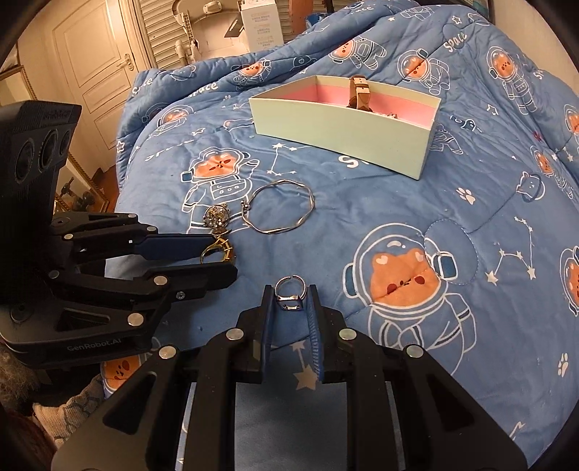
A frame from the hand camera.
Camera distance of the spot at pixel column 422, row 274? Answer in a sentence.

It's about 121 mm away.

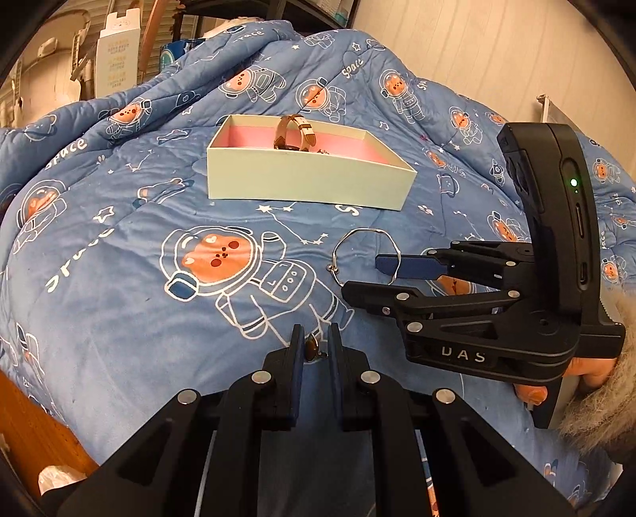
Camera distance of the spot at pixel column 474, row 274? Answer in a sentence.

It's about 143 mm away.

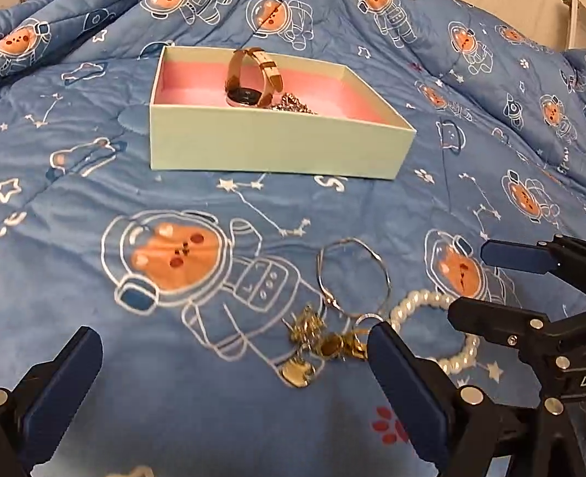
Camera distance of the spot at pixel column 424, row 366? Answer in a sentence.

It's about 87 mm away.

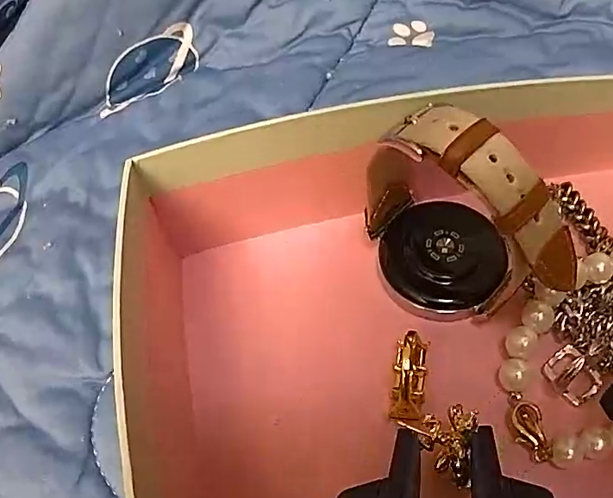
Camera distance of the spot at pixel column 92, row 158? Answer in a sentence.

It's about 208 mm away.

